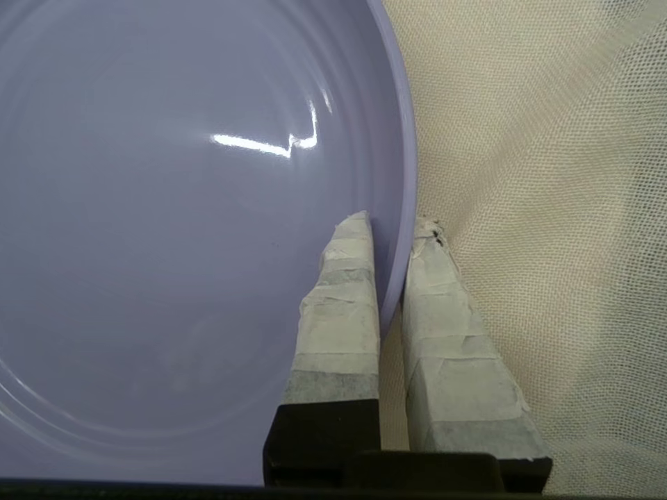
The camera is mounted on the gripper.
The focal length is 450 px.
What's the depth to the lilac plate near (133, 230)? Roughly is fine. Tell me briefly.

16 cm or so.

need distance the spot at (65, 383) to the lilac plate near (133, 230)
Roughly is fine. Tell me briefly.

approx 6 cm

Say whether the spot at (169, 126) is located less than 30 cm from the camera that shot this. Answer yes or no.

Yes.

